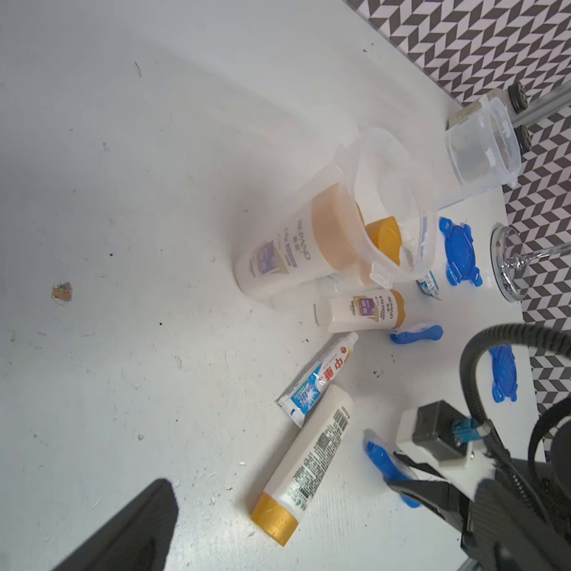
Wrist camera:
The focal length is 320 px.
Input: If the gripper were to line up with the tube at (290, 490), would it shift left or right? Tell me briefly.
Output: The tube at (290, 490) lies to the gripper's left.
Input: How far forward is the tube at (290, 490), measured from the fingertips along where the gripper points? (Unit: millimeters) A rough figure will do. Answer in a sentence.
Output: For the fingertips to be even with the tube at (290, 490), the arm must advance 95 mm.
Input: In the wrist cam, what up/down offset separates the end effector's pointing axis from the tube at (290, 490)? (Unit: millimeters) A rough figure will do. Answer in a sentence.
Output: In the wrist camera image, the vertical offset of the tube at (290, 490) from the gripper's pointing line is 139 mm down.
